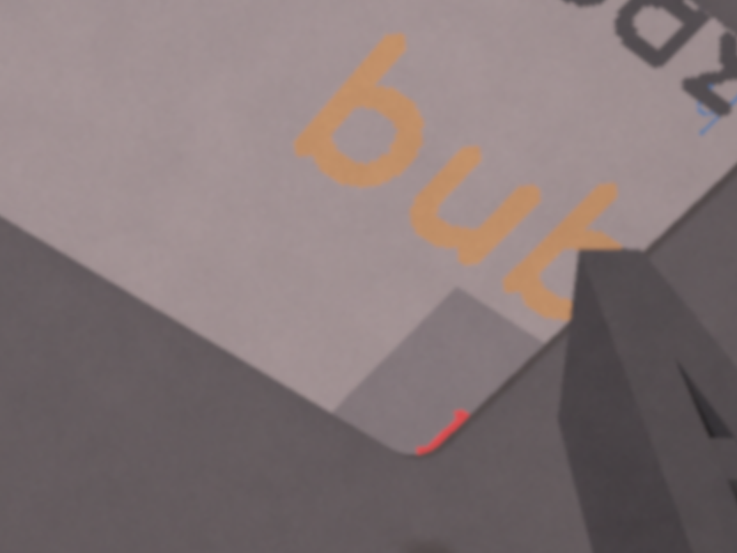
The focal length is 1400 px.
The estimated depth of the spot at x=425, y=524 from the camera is 6.1 inches.
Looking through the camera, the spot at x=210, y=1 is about 4.6 inches away.
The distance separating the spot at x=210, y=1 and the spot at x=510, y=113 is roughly 1.1 inches.
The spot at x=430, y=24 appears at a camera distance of 4.7 inches.
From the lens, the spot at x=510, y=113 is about 4.9 inches away.
